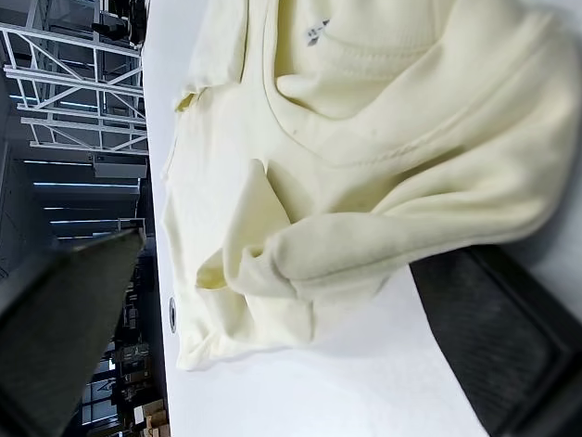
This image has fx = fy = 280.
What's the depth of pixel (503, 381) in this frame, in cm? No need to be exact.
7 cm.
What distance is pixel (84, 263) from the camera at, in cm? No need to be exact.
Estimated at 7 cm.
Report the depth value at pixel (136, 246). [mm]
It's 92 mm away.
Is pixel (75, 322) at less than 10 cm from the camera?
Yes.
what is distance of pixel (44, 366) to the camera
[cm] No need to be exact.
Looks like 7 cm.
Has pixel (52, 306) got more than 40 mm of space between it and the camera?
Yes.
